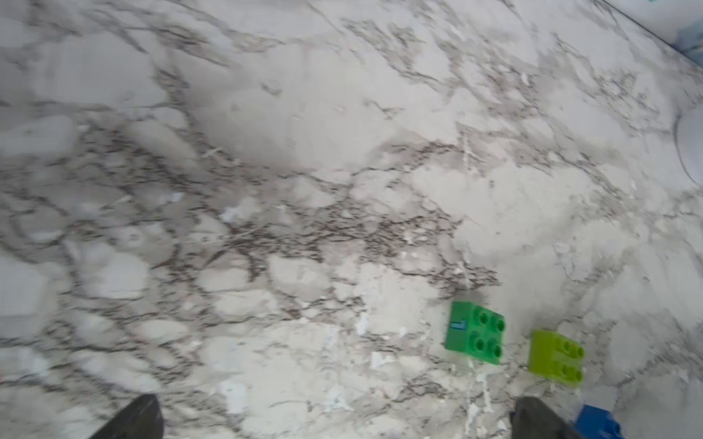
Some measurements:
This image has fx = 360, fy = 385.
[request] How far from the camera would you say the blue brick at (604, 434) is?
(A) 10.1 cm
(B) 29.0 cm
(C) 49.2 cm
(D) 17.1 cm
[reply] (B) 29.0 cm
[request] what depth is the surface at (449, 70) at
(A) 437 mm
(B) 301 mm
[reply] (B) 301 mm
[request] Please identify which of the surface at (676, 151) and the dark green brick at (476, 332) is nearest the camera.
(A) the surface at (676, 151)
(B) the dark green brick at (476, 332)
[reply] (B) the dark green brick at (476, 332)
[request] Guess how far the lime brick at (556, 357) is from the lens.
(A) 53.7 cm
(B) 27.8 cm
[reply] (B) 27.8 cm
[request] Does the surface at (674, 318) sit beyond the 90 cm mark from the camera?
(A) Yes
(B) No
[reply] (B) No
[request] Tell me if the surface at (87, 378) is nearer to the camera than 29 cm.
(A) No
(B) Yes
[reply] (B) Yes
